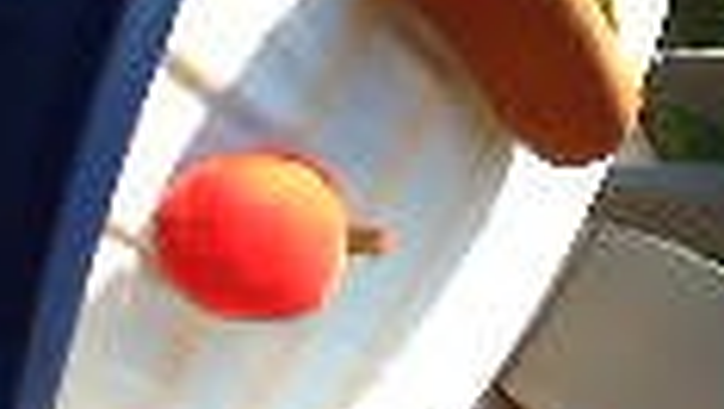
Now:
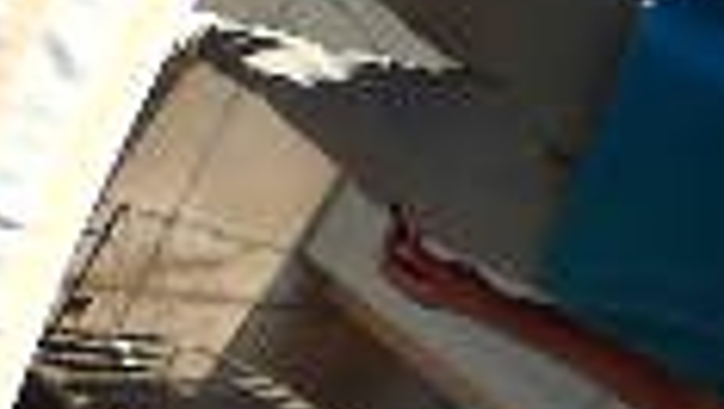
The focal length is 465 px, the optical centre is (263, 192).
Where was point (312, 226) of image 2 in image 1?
[516, 366]
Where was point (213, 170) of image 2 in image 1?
hidden
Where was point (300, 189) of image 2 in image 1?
hidden
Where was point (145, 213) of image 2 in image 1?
hidden
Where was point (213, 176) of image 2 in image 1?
hidden
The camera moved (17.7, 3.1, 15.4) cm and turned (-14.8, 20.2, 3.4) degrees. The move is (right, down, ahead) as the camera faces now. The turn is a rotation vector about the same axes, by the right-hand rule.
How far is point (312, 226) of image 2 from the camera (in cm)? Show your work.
Same point in image 1: (516, 366)
Lens distortion: too large to triangulate
Estimated depth: about 179.5 cm
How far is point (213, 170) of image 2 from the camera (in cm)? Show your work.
Same point in image 1: hidden, so can't triangulate
Estimated depth: about 132.7 cm
